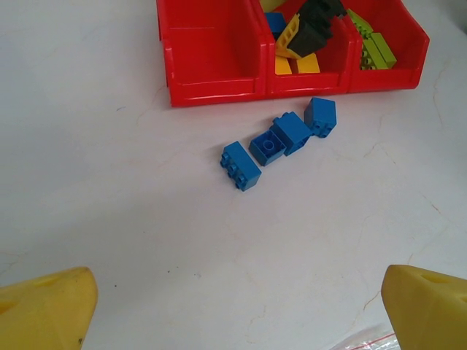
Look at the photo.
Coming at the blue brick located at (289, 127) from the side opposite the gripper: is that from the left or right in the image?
Right.
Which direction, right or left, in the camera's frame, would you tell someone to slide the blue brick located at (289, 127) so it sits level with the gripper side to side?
Left.
